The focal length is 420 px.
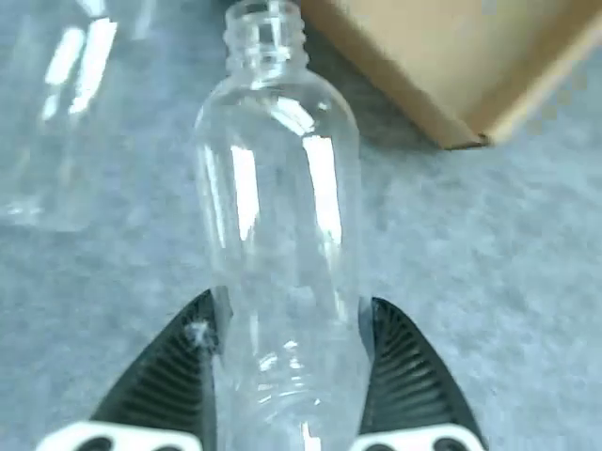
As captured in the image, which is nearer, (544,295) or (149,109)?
(149,109)

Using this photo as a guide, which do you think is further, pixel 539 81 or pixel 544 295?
pixel 544 295

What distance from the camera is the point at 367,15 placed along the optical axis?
0.195 m

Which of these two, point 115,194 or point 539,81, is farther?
point 115,194

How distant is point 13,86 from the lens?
0.184 m

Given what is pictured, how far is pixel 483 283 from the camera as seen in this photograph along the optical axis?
21.4 cm

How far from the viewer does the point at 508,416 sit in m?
0.222

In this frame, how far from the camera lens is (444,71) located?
20.1 centimetres

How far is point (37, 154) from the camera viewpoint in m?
0.187

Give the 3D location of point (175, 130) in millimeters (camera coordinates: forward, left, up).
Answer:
(193, 62, 44)

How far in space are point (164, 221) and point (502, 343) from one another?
0.586 ft

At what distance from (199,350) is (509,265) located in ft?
0.564

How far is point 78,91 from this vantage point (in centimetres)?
18.7

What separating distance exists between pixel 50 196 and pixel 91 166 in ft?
0.074

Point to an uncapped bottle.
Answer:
[277,170]

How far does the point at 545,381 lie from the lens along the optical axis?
22.2 cm

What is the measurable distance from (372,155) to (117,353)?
0.151 m

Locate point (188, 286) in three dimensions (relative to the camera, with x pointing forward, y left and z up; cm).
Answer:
(19.8, 5.7, -2.8)
